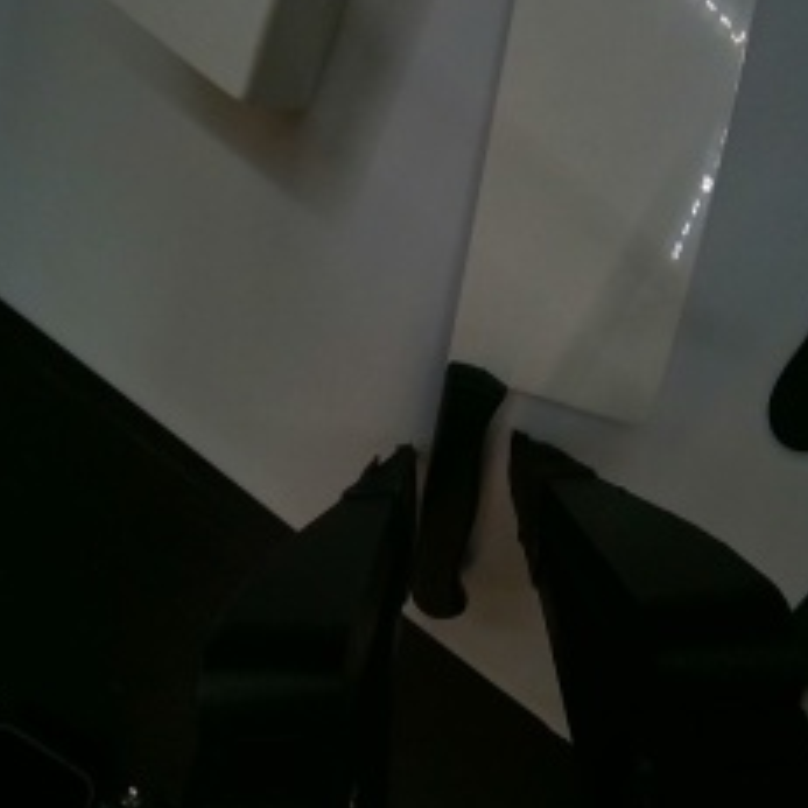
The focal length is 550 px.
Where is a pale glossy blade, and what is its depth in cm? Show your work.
Position in the image: (599, 236)
Edge pixels: (491, 149), (707, 192)
Size in the image = √((707 − 491)² + (192 − 149)²) = 220 px
True size ≈ 5.4 cm
Depth = focal length × true size ÷ size in the image = 550 × 5.4 ÷ 220 = 13.5 cm
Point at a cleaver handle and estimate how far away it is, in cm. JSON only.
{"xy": [452, 480], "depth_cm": 15.3}
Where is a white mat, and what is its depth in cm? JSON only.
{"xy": [197, 271], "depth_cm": 15.4}
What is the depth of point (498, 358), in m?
0.150
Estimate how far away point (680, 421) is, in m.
0.151
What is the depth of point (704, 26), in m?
0.126
